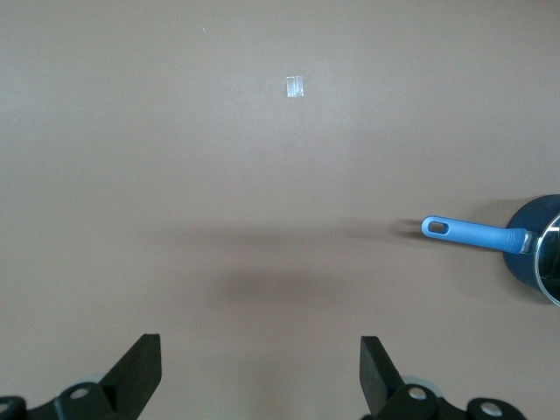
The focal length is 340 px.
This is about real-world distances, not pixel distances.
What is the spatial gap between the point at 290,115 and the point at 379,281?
30.7 centimetres

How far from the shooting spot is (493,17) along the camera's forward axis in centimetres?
49.8

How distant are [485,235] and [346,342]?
0.283 metres

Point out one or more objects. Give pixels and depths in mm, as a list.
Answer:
- handle [472,234]: 452 mm

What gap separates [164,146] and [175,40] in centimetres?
15.9

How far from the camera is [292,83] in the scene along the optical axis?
1.694 ft

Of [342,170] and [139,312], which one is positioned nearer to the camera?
[342,170]

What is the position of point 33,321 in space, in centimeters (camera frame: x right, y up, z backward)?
(-43.4, -18.8, -58.5)

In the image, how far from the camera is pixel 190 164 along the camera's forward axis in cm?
53.8

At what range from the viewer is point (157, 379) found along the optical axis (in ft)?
0.501

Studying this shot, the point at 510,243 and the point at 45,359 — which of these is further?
the point at 45,359

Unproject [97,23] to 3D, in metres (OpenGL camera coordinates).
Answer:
(-0.279, 0.287, -0.506)

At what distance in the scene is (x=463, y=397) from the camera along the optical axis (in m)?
0.595

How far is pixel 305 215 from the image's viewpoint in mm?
549

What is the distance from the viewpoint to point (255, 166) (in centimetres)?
53.7

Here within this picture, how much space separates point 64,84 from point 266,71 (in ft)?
1.030

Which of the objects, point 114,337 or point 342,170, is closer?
point 342,170

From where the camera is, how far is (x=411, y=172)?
0.536 m
